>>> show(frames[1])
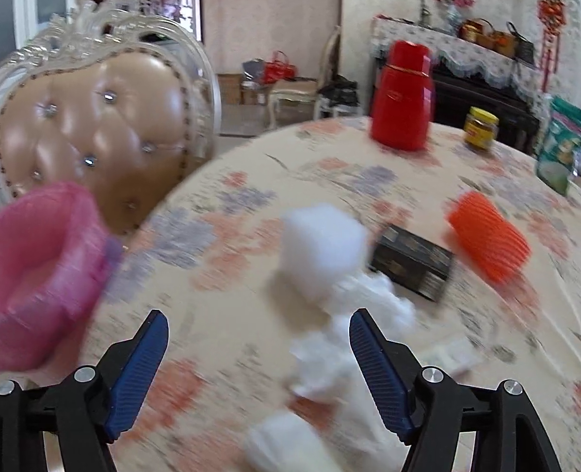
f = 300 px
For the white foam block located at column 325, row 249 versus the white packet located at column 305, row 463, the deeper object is the white foam block.
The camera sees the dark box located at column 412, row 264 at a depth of 10.7 inches.
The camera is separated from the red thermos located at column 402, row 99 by 21.2 inches.
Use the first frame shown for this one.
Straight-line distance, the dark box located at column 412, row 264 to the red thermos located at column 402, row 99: 16.6 inches.
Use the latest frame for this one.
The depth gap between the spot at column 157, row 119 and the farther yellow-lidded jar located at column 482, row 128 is 5.2 inches.
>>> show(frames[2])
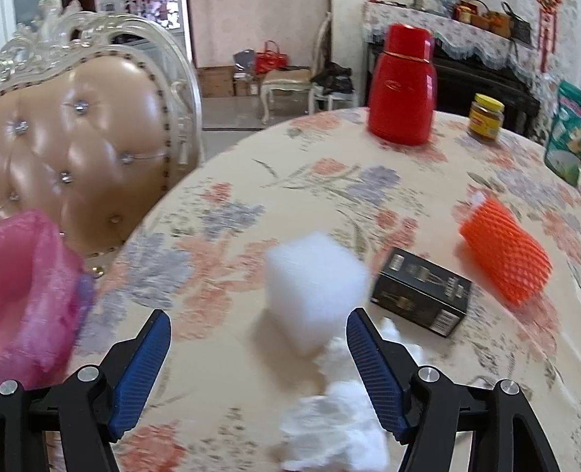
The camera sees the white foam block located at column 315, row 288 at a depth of 7.5 inches.
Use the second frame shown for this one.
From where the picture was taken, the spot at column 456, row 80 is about 70.7 inches away.
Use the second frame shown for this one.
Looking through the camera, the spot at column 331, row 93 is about 83.9 inches away.
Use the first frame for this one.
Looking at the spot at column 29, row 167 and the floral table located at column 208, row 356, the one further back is the spot at column 29, row 167.
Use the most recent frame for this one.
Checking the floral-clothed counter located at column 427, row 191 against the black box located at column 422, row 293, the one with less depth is the black box.
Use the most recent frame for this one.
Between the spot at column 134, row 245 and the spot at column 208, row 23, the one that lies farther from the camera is the spot at column 208, row 23.
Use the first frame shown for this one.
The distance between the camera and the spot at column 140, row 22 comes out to 16.6 inches.
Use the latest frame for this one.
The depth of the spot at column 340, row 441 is 5.4 inches.
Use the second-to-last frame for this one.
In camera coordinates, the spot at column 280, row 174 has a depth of 18.2 inches.
